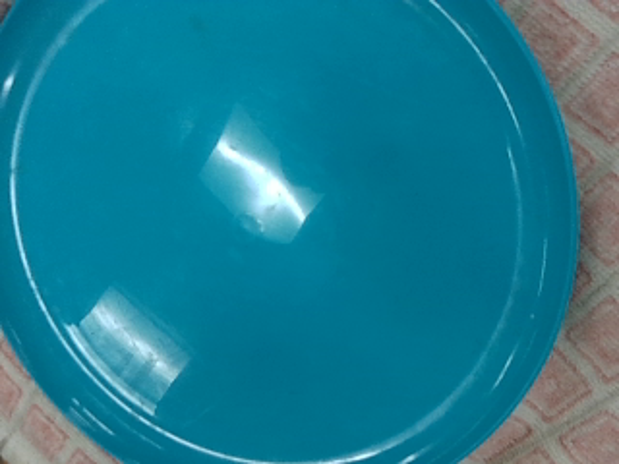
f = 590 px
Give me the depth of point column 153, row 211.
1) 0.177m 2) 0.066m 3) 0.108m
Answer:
1
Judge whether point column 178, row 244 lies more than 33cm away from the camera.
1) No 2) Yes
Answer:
1
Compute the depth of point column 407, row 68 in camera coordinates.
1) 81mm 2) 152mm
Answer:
2
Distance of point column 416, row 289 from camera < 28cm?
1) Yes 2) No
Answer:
1
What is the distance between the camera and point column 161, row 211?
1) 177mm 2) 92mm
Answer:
1
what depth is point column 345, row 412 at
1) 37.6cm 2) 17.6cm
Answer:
2
